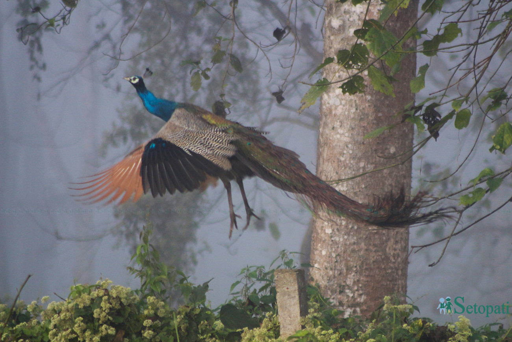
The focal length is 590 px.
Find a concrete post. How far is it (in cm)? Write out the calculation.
Pixel: (291, 300)
Edges: (290, 335), (291, 270)
Apparent size = √((291 - 290)² + (335 - 270)²) = 65 px
True size ≈ 25.0 cm
Distance from the camera = focal length × true size / apparent size = 590 × 25.0 / 65 = 226.9 cm
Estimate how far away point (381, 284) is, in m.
3.091
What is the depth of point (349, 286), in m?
3.074
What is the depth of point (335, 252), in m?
3.107
